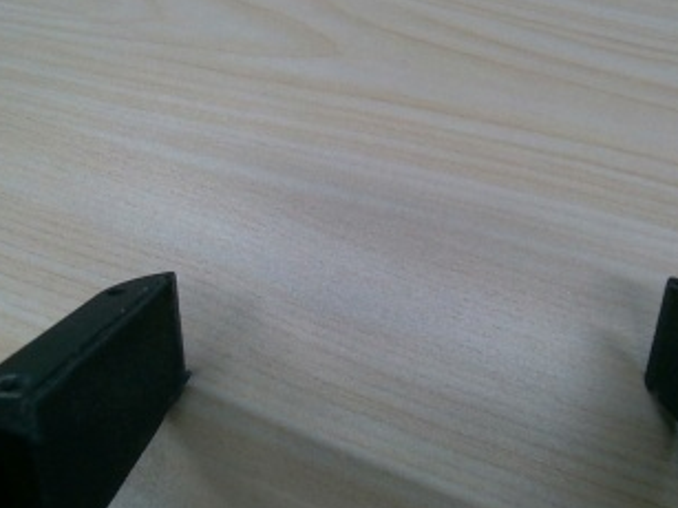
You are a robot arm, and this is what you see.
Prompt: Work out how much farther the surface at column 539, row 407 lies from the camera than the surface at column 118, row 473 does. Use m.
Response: 0.028 m

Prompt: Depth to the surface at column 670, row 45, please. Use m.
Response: 0.138 m

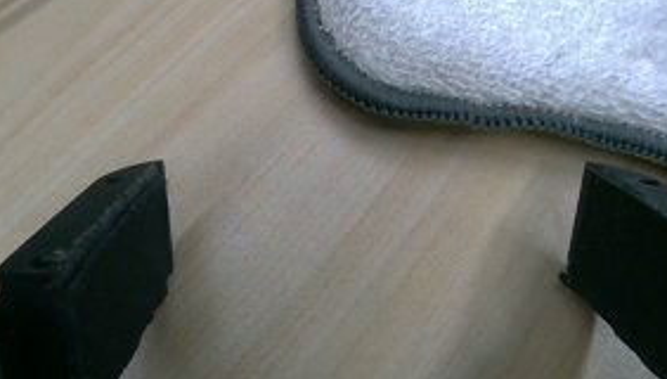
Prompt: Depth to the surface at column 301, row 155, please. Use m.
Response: 0.116 m

